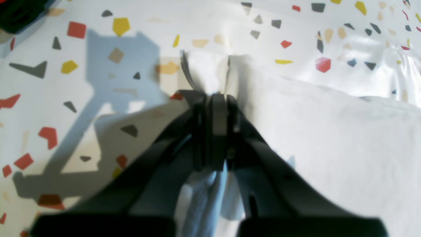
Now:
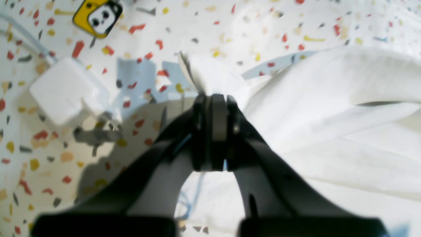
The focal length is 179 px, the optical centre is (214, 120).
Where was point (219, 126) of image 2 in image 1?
moved
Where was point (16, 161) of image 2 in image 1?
out of view
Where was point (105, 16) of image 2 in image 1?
out of view
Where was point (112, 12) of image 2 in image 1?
out of view
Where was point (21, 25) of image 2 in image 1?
out of view
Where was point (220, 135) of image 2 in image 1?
moved
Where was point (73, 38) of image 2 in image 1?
out of view
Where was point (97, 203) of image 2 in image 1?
on the gripper
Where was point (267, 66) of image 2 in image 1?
hidden
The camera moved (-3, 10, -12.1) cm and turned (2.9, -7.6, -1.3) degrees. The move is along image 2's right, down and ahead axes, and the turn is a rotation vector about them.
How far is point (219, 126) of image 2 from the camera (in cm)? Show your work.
In image 1: it moved, so can't triangulate
Depth by eye ≈ 9.4 cm
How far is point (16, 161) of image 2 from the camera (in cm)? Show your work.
In image 1: out of view, so can't triangulate
Depth by eye ≈ 19.7 cm
